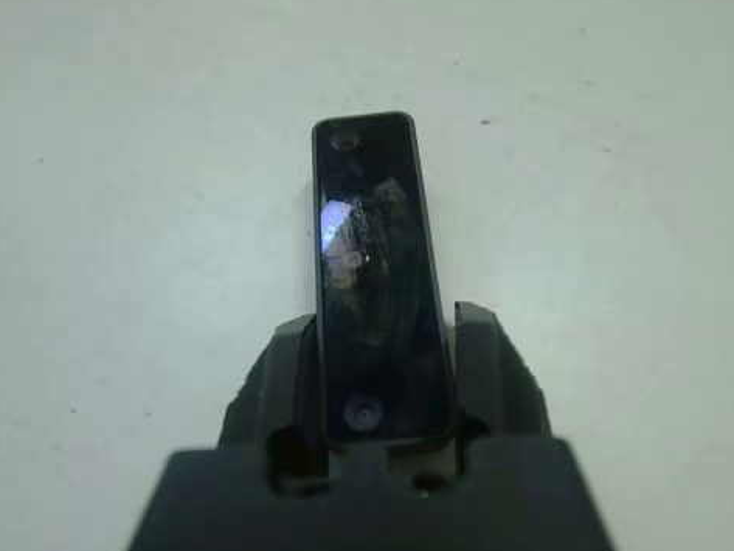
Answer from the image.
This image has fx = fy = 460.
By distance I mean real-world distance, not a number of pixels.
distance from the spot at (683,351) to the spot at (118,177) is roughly 16.8 centimetres
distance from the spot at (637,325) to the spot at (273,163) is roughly 11.5 centimetres
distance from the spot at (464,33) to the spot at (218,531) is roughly 18.4 centimetres
